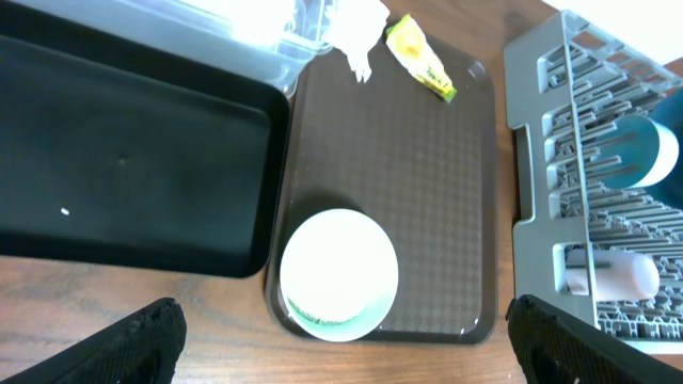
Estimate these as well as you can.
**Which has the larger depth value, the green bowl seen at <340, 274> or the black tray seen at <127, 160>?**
The green bowl.

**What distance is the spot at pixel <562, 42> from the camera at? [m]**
Roughly 0.485 m.

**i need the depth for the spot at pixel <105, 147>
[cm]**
Roughly 29.9 cm.

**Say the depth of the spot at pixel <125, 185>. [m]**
Roughly 0.300 m.

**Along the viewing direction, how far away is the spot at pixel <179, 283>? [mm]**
Roughly 303 mm.

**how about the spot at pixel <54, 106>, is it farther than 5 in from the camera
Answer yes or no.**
Yes.

